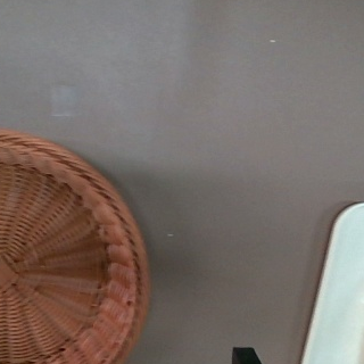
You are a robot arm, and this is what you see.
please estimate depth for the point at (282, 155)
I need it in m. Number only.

0.480

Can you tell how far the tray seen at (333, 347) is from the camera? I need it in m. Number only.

0.523

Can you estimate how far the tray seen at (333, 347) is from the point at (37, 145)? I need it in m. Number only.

0.402

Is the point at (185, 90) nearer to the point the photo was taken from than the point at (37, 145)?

no

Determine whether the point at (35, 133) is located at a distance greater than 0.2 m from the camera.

yes

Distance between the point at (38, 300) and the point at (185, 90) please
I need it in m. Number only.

0.268

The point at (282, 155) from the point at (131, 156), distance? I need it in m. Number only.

0.159

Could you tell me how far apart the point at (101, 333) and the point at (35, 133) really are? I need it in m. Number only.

0.215

